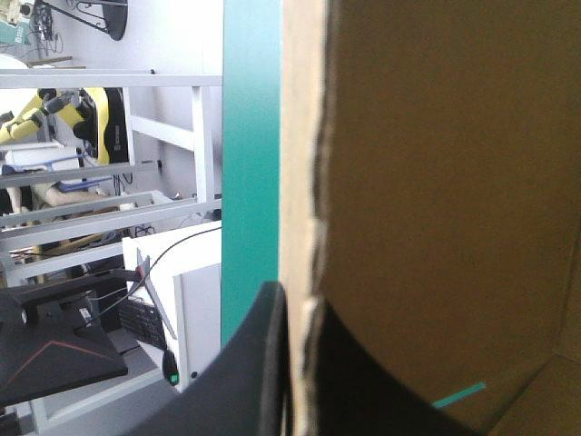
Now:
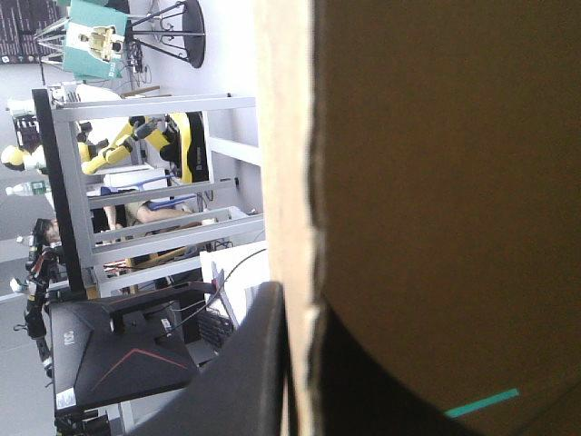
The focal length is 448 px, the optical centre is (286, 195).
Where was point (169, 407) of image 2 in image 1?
on the gripper
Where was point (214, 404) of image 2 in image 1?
on the gripper
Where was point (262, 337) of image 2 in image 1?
on the gripper
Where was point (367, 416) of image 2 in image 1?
on the gripper
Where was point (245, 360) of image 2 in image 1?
on the gripper
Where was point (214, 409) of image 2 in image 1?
on the gripper
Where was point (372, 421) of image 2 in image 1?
on the gripper
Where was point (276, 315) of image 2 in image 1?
on the gripper
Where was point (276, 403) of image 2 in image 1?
on the gripper
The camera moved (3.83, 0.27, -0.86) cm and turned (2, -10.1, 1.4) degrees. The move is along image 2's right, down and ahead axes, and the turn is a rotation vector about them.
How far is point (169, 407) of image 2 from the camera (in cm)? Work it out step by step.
Match in image 1: it moves with the camera, so can't triangulate
Depth ≈ 6.5 cm
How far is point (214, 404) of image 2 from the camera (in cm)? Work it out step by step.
Match in image 1: it moves with the camera, so can't triangulate
Depth ≈ 6.5 cm
